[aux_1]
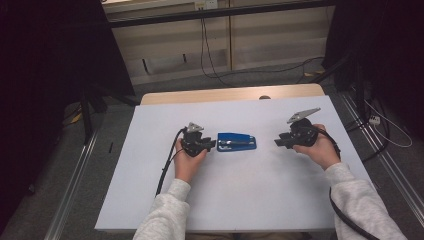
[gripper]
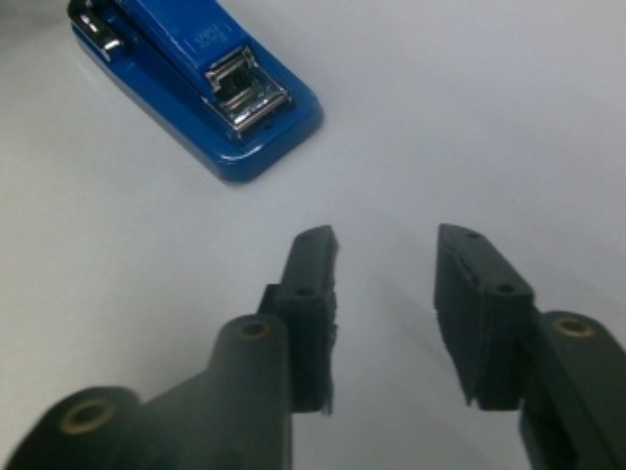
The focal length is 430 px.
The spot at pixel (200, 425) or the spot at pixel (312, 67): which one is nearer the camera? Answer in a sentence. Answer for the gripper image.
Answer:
For the spot at pixel (200, 425) versus the spot at pixel (312, 67), closer to the camera is the spot at pixel (200, 425).
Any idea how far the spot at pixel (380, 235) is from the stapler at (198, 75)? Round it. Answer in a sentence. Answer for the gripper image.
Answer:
The distance of the spot at pixel (380, 235) from the stapler at (198, 75) is about 0.08 m.
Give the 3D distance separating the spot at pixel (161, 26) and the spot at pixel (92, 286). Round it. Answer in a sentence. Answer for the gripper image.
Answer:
A straight line from the spot at pixel (161, 26) to the spot at pixel (92, 286) would be 0.09 m long.
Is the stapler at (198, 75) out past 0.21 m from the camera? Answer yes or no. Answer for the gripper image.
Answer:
no
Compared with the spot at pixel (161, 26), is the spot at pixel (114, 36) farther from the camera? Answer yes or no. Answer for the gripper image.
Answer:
yes
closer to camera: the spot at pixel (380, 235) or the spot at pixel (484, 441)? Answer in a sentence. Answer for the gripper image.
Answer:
Weighing the spot at pixel (380, 235) against the spot at pixel (484, 441) for camera distance, the nearer is the spot at pixel (484, 441).
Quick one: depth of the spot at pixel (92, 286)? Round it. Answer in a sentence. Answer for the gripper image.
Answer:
The spot at pixel (92, 286) is at a depth of 0.15 m.
